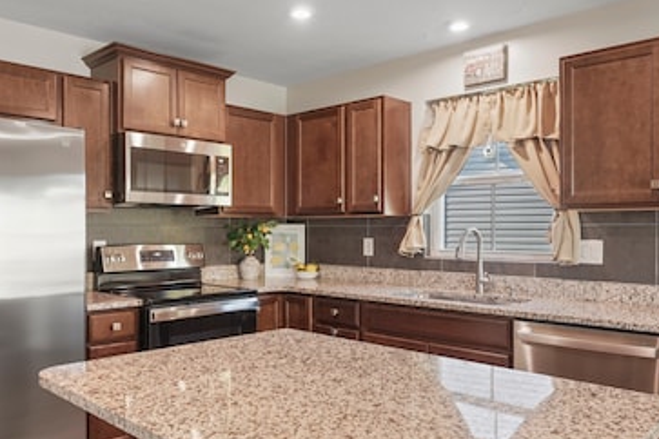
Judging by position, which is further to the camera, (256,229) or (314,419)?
(256,229)

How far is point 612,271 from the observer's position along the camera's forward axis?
10.3 feet

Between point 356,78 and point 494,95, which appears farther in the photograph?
point 356,78

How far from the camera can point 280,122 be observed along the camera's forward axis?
14.7 feet

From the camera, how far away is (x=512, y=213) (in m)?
3.64

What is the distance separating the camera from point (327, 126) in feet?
13.8

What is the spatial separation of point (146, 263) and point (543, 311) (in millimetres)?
2456

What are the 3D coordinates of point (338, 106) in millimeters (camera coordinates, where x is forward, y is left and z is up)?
(4147, -57, 798)

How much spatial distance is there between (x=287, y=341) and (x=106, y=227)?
2227 millimetres

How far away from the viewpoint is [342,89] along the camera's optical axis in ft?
14.8

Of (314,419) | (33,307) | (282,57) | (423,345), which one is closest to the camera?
(314,419)

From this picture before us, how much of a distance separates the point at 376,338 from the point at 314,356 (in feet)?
6.02

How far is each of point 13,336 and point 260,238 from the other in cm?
215

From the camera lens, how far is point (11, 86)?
2975 mm

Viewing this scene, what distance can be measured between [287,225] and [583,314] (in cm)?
257

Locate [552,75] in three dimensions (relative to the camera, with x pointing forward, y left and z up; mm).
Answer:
(3386, -1257, 812)

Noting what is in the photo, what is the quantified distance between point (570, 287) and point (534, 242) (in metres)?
0.36

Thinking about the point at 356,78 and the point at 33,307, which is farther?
the point at 356,78

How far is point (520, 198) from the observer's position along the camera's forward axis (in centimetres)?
362

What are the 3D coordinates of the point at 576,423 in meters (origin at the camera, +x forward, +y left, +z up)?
(1.11, -0.47, -0.39)

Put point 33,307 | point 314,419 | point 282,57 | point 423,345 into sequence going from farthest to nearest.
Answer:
point 282,57
point 423,345
point 33,307
point 314,419

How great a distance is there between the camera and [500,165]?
3.71m

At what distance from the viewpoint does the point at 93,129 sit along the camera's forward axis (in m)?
3.30
